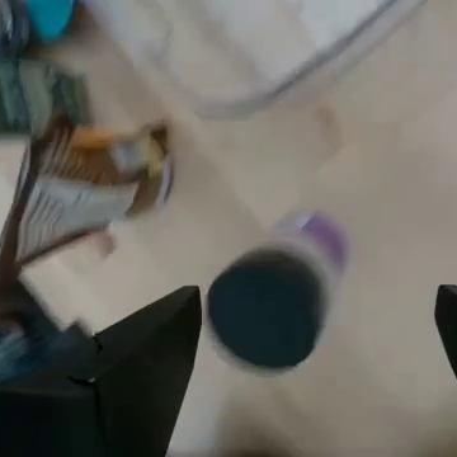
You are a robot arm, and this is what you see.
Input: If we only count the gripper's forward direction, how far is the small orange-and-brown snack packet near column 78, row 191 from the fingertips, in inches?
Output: About 3 inches
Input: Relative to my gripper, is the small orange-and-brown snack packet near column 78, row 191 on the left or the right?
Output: Left
